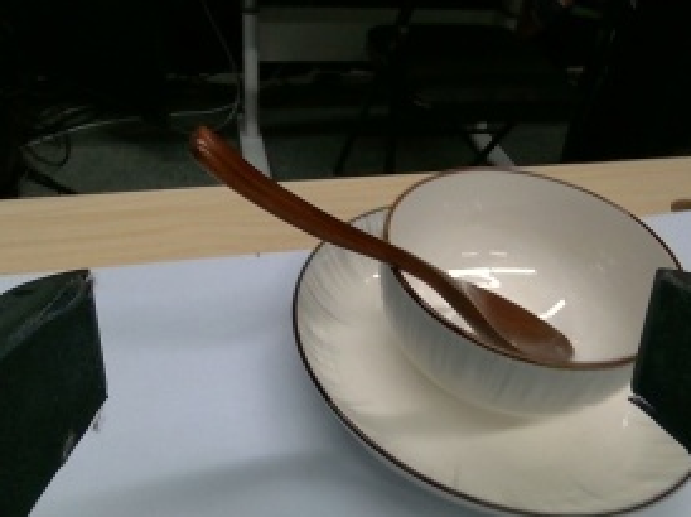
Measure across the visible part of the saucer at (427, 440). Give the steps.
Real size ≈ 14.6 cm
Edges: (293, 321), (654, 500)
Size in pixels = √((654 − 293)² + (500 − 321)²) = 403 px
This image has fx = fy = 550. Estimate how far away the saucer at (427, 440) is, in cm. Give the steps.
Depth = focal length × real size ÷ size in pixels = 550 × 14.6 ÷ 403 = 19.9 cm
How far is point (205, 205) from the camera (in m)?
0.37
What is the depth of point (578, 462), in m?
0.22
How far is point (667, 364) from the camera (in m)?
0.09
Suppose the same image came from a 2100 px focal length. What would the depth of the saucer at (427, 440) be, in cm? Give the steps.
Depth = focal length × real size ÷ size in pixels = 2100 × 14.6 ÷ 403 = 76.1 cm
